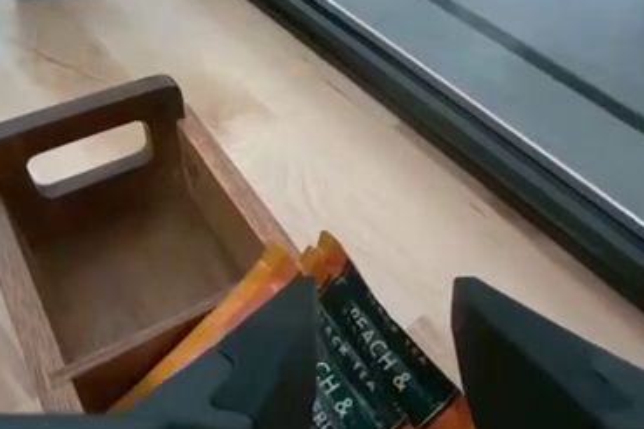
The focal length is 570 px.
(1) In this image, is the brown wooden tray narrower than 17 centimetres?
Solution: yes
